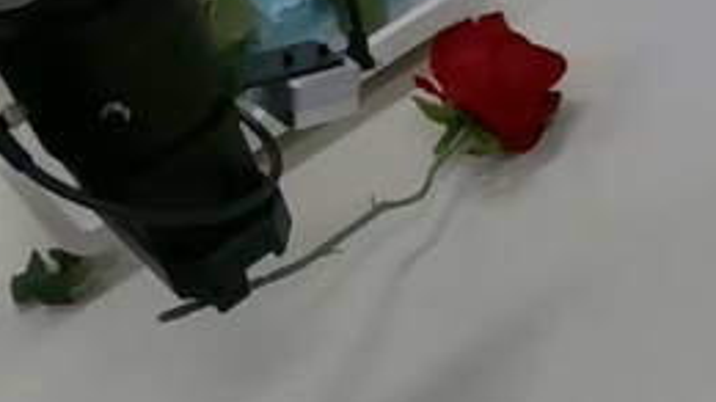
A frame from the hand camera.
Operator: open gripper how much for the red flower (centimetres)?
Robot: About 5.9 centimeters.
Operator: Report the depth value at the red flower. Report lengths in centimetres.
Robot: I'd say 64.7 centimeters.
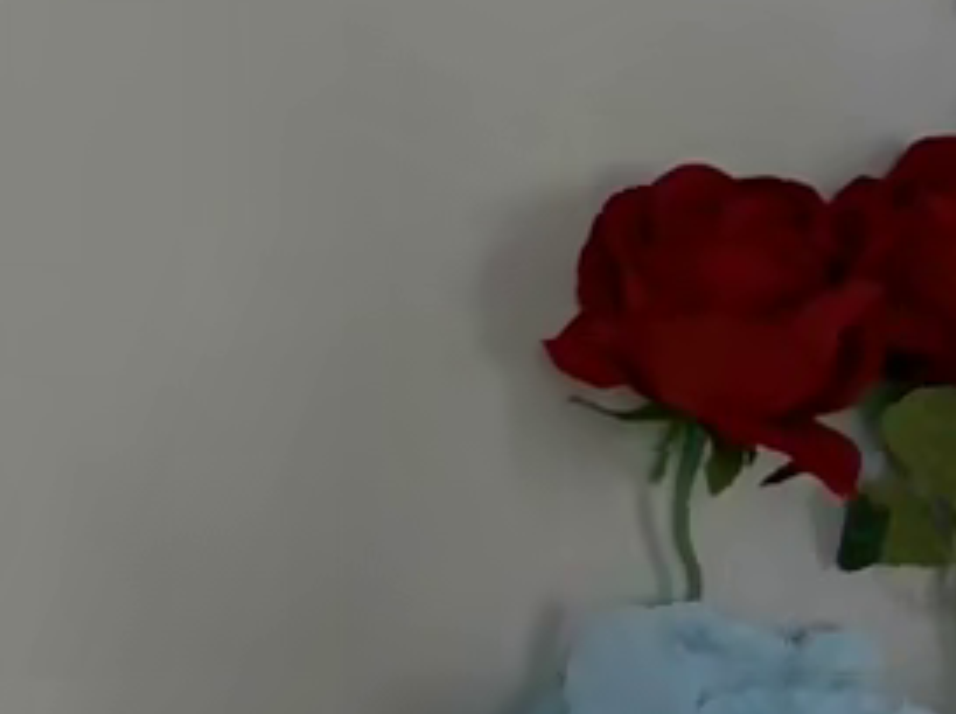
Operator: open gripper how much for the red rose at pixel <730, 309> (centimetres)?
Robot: About 8.6 centimeters.
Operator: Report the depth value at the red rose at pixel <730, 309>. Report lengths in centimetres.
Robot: I'd say 34.5 centimeters.
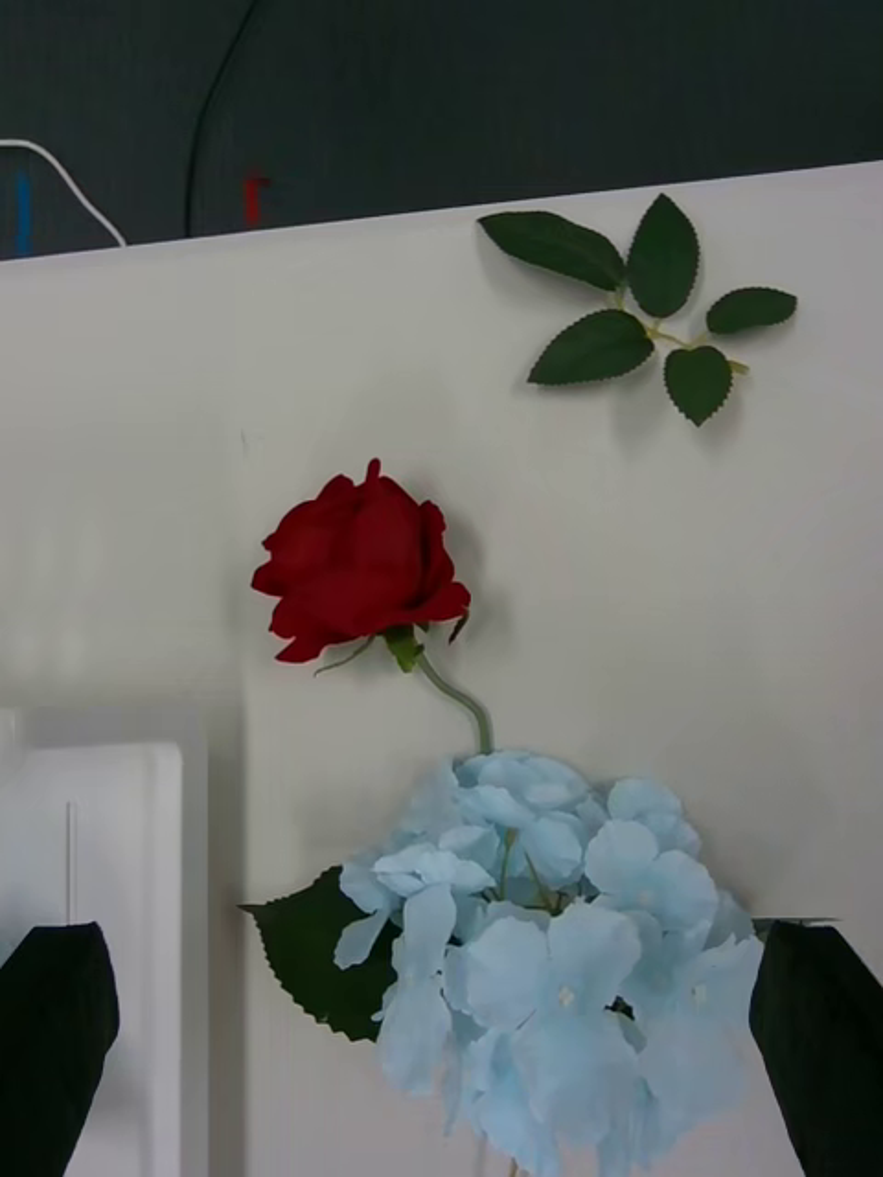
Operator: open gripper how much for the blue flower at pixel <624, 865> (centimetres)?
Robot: About 2.8 centimeters.
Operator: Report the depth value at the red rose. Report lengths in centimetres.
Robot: I'd say 29.4 centimeters.
